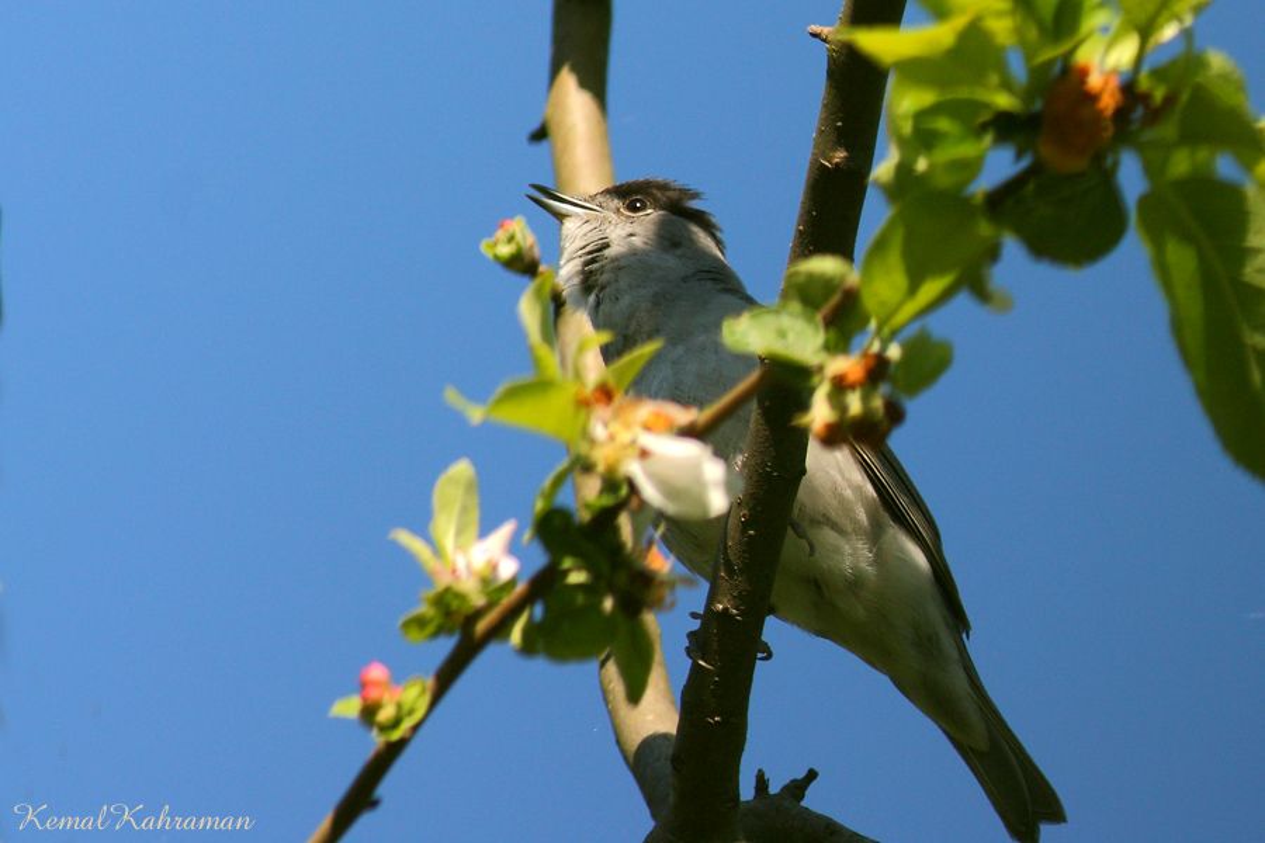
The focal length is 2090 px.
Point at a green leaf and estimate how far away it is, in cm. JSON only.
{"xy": [924, 256], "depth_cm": 31.3}
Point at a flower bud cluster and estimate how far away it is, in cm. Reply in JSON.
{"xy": [658, 455], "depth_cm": 31.9}
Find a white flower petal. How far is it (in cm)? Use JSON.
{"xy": [680, 476], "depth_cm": 31.7}
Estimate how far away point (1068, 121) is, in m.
0.31
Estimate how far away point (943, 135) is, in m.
0.32
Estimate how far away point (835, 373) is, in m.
0.32
